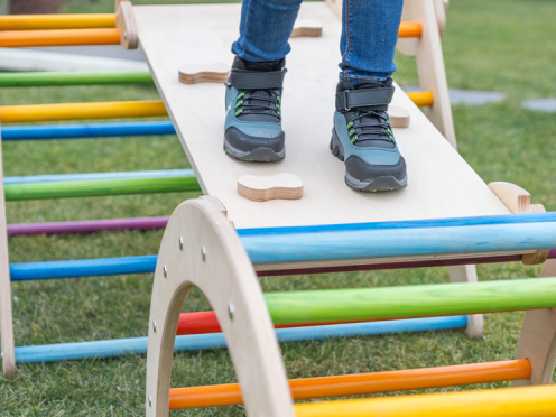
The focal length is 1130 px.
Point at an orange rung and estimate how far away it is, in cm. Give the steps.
Pixel: (361, 382)
Edge pixels: (169, 399), (529, 369)
Span in pixels = sqrt((529 - 169)^2 + (399 - 369)^2) = 361 px
Actual span ≈ 48.5 cm
Depth = focal length * actual span / span in pixels = 1130 * 48.5 / 361 = 151.8 cm
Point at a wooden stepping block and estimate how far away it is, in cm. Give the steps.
Pixel: (270, 187)
Edge pixels: (238, 187), (302, 186)
Span in pixels = sqrt((302 - 238)^2 + (187 - 186)^2) = 64 px
Actual span ≈ 8.8 cm
Depth = focal length * actual span / span in pixels = 1130 * 8.8 / 64 = 155.4 cm
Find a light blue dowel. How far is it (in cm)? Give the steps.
Pixel: (221, 340)
Edge pixels: (16, 357), (466, 320)
Span in pixels = sqrt((466 - 16)^2 + (357 - 320)^2) = 452 px
Actual span ≈ 76.4 cm
Depth = focal length * actual span / span in pixels = 1130 * 76.4 / 452 = 191.0 cm
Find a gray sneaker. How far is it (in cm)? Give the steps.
Pixel: (367, 138)
Edge pixels: (355, 86), (379, 191)
Span in pixels = sqrt((379 - 355)^2 + (191 - 86)^2) = 108 px
Actual span ≈ 15.3 cm
Depth = focal length * actual span / span in pixels = 1130 * 15.3 / 108 = 160.1 cm
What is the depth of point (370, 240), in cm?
125.1
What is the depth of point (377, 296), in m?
1.207
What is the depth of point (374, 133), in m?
1.618
